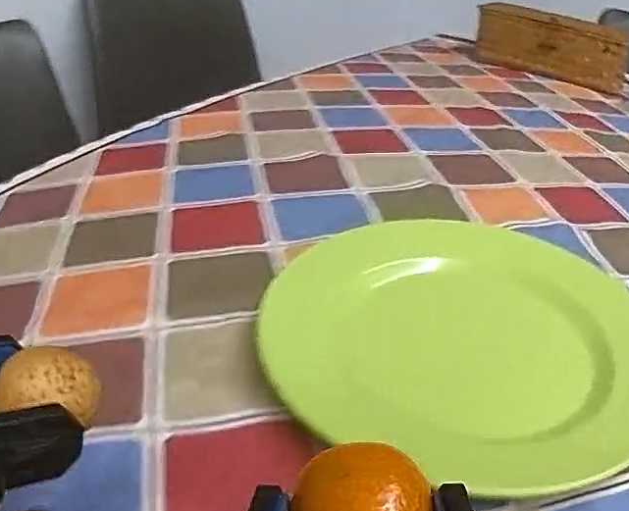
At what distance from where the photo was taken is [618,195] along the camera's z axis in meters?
0.511

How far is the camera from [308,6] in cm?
155.4

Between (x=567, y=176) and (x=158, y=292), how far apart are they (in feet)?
1.287

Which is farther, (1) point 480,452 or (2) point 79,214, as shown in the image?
(2) point 79,214

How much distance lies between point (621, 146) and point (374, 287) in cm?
45.2

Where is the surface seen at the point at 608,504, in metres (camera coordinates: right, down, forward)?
(0.128, 0.106, 0.225)

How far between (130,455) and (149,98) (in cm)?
95.5

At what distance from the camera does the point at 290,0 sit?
1495 mm

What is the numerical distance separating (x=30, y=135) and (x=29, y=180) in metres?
0.390

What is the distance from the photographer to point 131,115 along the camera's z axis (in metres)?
1.073

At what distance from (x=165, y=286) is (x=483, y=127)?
0.424m

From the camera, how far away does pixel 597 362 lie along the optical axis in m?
0.296

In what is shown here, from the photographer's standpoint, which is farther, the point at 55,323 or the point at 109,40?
the point at 109,40

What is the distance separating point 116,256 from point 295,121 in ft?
0.982

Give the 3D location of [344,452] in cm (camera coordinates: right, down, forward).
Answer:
(0.6, 4.0, 11.8)

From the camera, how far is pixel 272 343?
0.290m

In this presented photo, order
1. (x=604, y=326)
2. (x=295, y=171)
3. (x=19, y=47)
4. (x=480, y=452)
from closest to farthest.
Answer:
(x=480, y=452)
(x=604, y=326)
(x=295, y=171)
(x=19, y=47)

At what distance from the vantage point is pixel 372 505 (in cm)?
10.6

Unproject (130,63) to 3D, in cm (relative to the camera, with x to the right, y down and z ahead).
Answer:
(-34.4, -36.4, 105.7)

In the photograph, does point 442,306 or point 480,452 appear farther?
point 442,306

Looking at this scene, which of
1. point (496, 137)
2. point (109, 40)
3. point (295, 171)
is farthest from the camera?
point (109, 40)

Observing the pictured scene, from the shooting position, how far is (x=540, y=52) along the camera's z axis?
0.902 meters

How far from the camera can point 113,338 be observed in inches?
12.68
